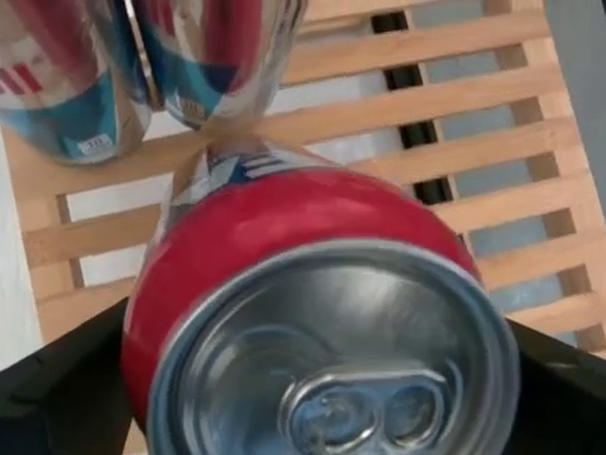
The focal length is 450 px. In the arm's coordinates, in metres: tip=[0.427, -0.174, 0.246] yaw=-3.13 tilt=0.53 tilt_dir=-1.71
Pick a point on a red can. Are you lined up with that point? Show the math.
Red can: at (287, 236)
Spot straight below the gripper: (289, 323)
Error right in the image ≈ -0.008 m
Error up in the image ≈ 0.013 m
Image right, in the arm's axes = (cos(yaw), sin(yaw)) = (cos(-3.13), sin(-3.13)) = (-1.000, -0.012)
Image up, in the arm's axes = (-sin(yaw), cos(yaw)) = (0.012, -1.000)
Move = error right × image right + error up × image up = -0.008 × (-1.000, -0.012) + 0.013 × (0.012, -1.000) = (0.008, -0.013) m
Target = tip + move = (0.427, -0.174) + (0.008, -0.013) = (0.435, -0.187) m
Distance to move = √(0.008² + (-0.013)²) = 0.015 m
Lined up (within 0.02 m)? 0.015 < 0.02, so yes
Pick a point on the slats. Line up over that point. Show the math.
Slats: at (453, 152)
Spot straight below the gripper: (289, 323)
Error right in the image ≈ 0.090 m
Error up in the image ≈ 0.075 m
Image right, in the arm's axes = (cos(yaw), sin(yaw)) = (cos(-3.13), sin(-3.13)) = (-1.000, -0.012)
Image up, in the arm's axes = (-sin(yaw), cos(yaw)) = (0.012, -1.000)
Move = error right × image right + error up × image up = 0.090 × (-1.000, -0.012) + 0.075 × (0.012, -1.000) = (-0.089, -0.076) m
Target = tip + move = (0.427, -0.174) + (-0.089, -0.076) = (0.338, -0.250) m
Distance to move = √((-0.089)² + (-0.076)²) = 0.117 m
Lined up to begin with (within 0.02 m)? 0.117 ≥ 0.02, so no
